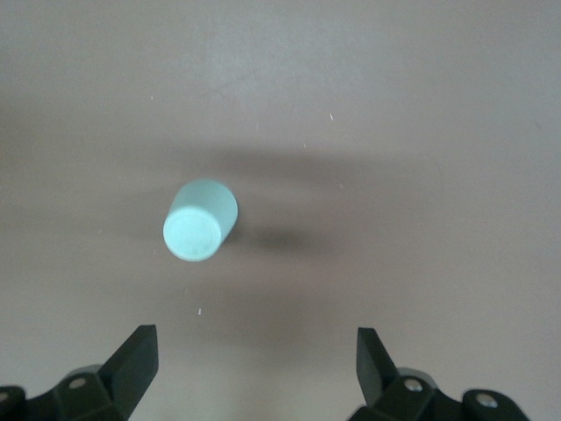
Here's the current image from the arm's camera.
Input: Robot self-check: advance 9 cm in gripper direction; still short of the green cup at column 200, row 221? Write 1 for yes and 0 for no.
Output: 1
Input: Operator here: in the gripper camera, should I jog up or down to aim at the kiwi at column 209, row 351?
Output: not visible
